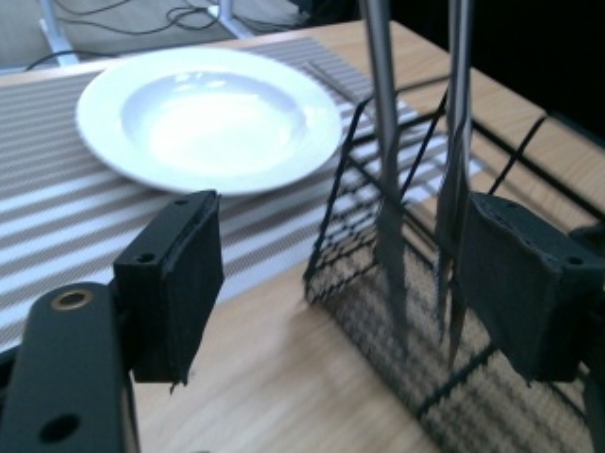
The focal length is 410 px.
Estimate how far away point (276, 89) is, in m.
0.39
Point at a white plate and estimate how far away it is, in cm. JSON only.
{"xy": [203, 117], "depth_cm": 37.4}
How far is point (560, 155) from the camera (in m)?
0.45
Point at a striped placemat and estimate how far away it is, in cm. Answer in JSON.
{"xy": [31, 216], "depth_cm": 27.8}
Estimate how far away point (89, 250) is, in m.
0.27
